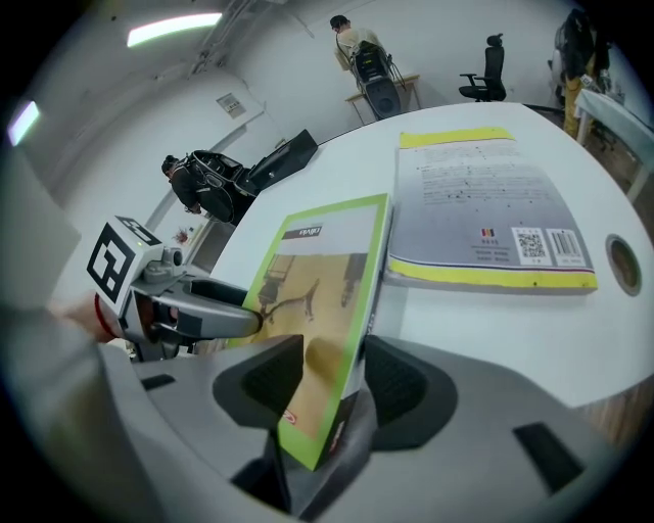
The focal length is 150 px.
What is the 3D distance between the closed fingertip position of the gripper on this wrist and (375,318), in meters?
0.045

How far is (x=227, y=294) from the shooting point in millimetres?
182

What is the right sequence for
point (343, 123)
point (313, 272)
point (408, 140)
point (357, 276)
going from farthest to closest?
point (343, 123)
point (408, 140)
point (313, 272)
point (357, 276)

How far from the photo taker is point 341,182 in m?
0.263

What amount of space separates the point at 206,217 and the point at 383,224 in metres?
2.168

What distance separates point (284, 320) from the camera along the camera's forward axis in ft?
0.430

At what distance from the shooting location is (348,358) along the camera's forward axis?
0.300 ft

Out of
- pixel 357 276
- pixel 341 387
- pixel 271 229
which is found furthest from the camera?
pixel 271 229

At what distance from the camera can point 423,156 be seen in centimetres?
16.8

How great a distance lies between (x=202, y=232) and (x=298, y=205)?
173.6cm

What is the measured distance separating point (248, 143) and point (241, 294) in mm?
3593

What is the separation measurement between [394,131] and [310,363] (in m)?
0.445

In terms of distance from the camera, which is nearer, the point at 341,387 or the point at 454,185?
the point at 341,387

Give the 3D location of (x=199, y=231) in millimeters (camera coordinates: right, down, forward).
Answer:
(-1565, -357, 1457)

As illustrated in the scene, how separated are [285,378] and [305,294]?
0.233 ft

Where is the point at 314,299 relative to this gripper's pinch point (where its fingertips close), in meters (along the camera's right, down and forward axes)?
(-0.009, -0.021, 0.020)

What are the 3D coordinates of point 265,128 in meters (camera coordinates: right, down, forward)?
(-1.482, -2.911, 2.564)

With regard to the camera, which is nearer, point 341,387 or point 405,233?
point 341,387

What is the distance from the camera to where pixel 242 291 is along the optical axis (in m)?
0.195

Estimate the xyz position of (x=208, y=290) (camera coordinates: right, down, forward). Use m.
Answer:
(-0.160, 0.037, 0.165)

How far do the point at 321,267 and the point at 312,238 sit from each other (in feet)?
0.140

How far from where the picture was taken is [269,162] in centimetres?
41.9

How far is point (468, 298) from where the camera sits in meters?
0.092

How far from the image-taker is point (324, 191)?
27.7cm

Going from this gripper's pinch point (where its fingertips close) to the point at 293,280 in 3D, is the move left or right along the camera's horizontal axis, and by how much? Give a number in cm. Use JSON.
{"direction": "left", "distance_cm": 3.3}

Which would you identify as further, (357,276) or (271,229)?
(271,229)

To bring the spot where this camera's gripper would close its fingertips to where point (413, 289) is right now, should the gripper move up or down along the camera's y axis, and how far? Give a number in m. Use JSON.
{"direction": "up", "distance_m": 0.030}
